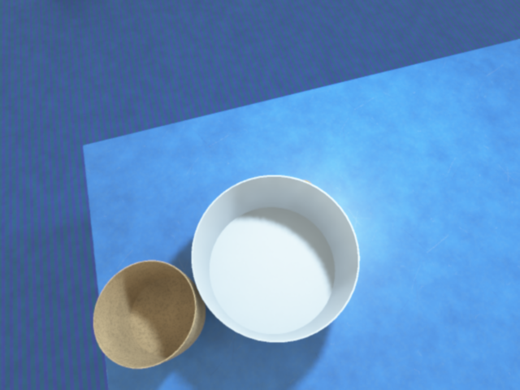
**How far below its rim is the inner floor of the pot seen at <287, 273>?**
roughly 13 cm

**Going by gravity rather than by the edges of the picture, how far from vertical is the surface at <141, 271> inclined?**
roughly 1 degree

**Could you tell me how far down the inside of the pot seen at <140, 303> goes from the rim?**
roughly 12 cm

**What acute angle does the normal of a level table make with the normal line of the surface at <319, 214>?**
roughly 87 degrees

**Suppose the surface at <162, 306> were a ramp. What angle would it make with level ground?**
roughly 0 degrees

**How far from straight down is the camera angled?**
roughly 23 degrees

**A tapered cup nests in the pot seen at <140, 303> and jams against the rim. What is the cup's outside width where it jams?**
roughly 14 cm

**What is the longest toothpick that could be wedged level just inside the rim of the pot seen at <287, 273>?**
roughly 25 cm

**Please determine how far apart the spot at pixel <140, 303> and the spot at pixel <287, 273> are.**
roughly 27 cm

